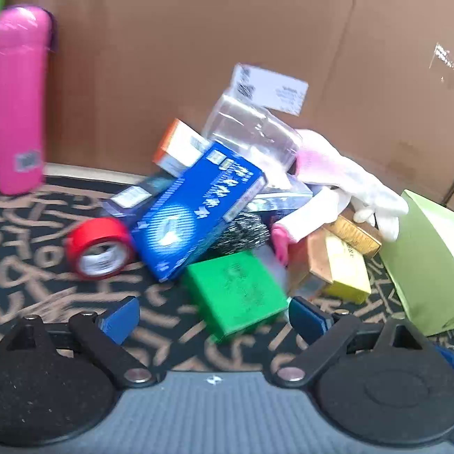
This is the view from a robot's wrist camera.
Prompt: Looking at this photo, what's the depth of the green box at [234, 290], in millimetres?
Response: around 180 mm

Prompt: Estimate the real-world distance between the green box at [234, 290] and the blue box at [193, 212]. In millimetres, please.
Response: around 64 mm

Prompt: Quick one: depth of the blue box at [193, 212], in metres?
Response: around 0.189 m

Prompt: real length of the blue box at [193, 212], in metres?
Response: around 0.110 m

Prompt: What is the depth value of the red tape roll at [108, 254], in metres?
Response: around 0.178 m

